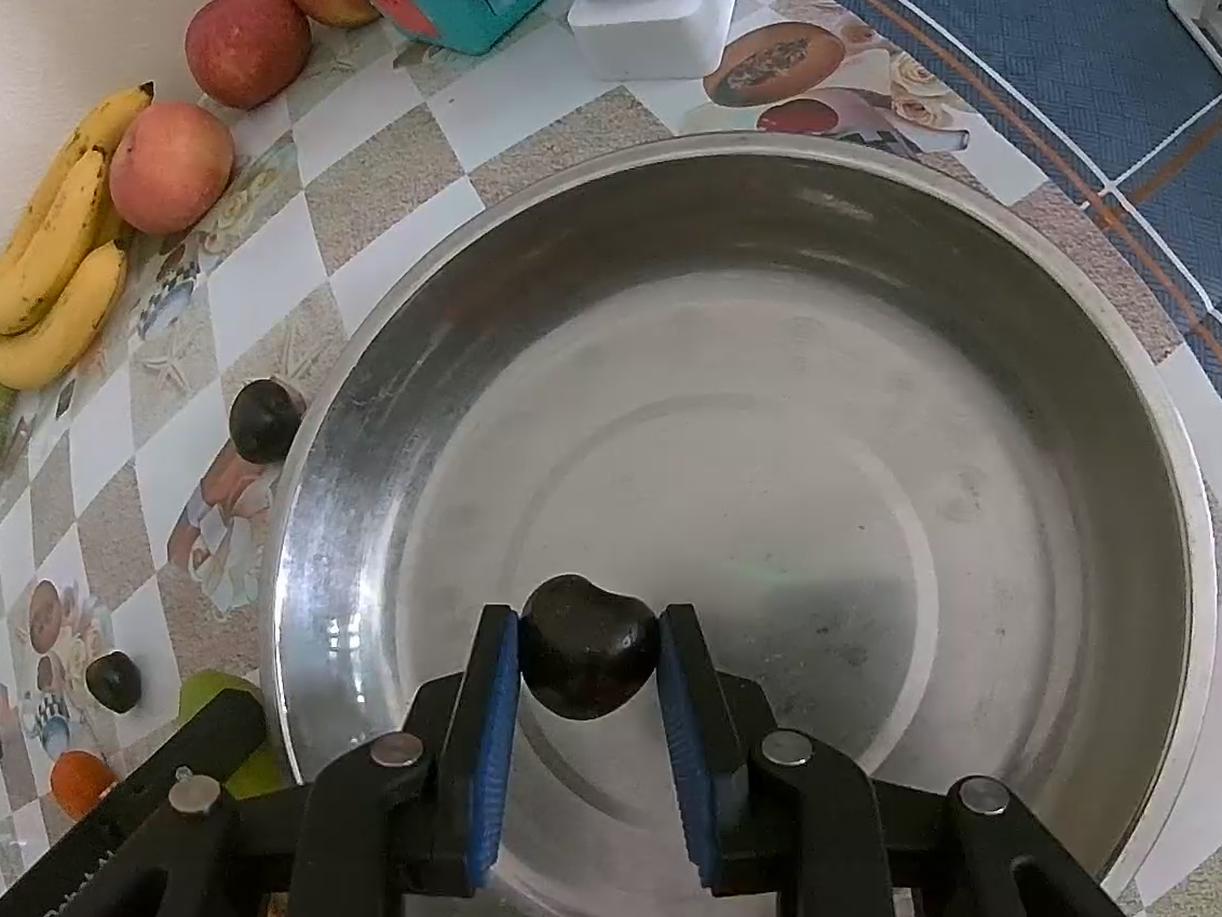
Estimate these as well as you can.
need distance the dark fruit at (592, 646) to the steel bowl at (796, 388)
Report lengths in centimetres. Reply in plain English.
Answer:
approx 9.0 cm
Tell me how wide the dark fruit at (592, 646) is. Report lengths in centimetres. Reply in plain English.
Answer:
I'd estimate 2.5 cm.
When you look at this picture and think about how far things are from the camera, which would you say is nearer, the steel bowl at (796, 388) or the dark fruit at (592, 646)? Reply in plain English.
Answer:
The dark fruit is the nearer one.
What is the depth value of the white block at (639, 31) in centimetres? Reply in plain English.
Answer:
18.9 cm.
